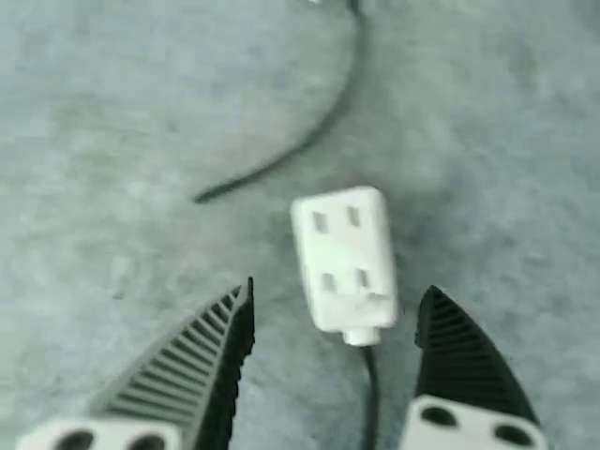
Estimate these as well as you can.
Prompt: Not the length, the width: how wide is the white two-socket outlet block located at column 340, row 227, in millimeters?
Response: Probably around 32 mm.

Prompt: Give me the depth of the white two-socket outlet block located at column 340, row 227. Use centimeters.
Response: Looks like 15 cm.

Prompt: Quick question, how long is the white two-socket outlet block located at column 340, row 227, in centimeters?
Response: Somewhere around 5 cm.

